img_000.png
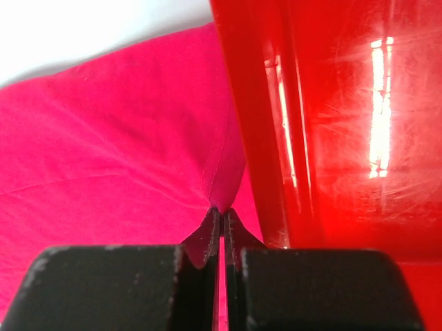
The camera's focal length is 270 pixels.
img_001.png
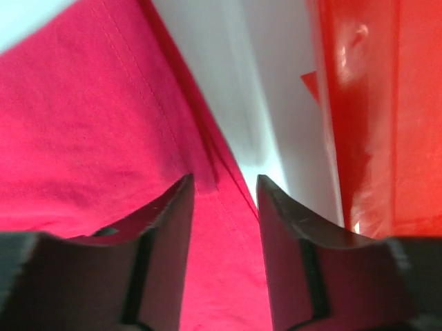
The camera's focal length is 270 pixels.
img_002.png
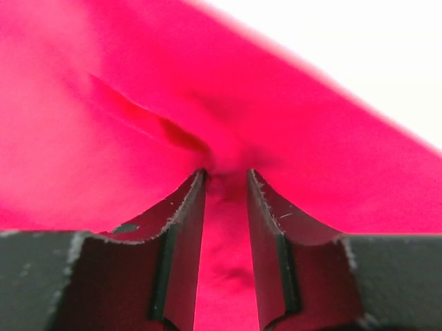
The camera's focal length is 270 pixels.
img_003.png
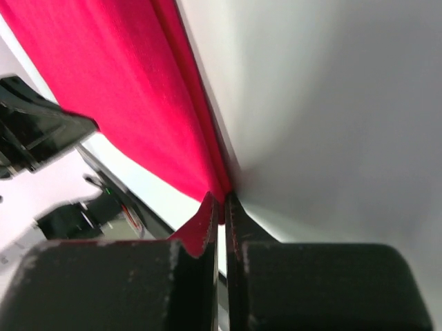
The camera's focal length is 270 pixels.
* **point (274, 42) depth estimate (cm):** 8.2
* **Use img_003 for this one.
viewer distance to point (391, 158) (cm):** 7.4
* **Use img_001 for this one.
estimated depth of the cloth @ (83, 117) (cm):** 14.7
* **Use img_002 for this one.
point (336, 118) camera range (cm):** 17.3
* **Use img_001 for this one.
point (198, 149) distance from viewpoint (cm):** 15.7
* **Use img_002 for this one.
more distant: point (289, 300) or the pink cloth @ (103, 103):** pink cloth @ (103, 103)
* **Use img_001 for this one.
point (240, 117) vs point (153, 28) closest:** point (153, 28)
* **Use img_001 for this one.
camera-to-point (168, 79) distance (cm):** 13.8
